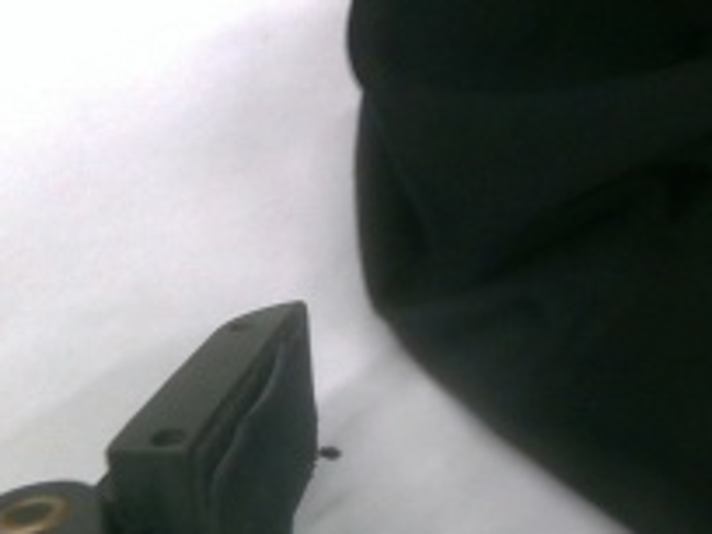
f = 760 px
Looking through the camera, the spot at [36, 514] is about 65 millimeters away.
Looking through the camera, the spot at [375, 239] is about 121 millimeters away.
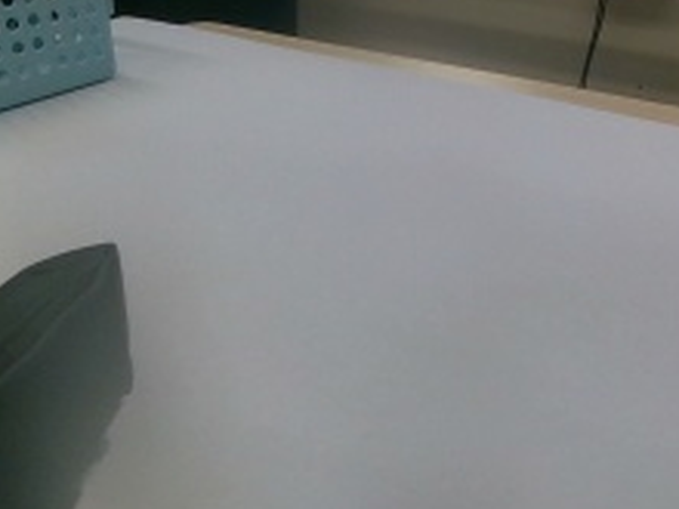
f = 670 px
Looking through the camera, the spot at [467, 451] is about 199 millimeters away.
Looking through the camera, the spot at [322, 294] is about 269 millimeters away.
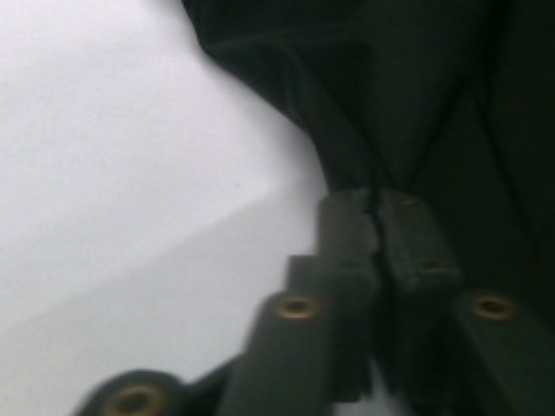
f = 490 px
Looking through the camera, the spot at [218, 14] is about 129 millimeters away.
Looking through the camera, the spot at [204, 3] is about 128 millimeters away.
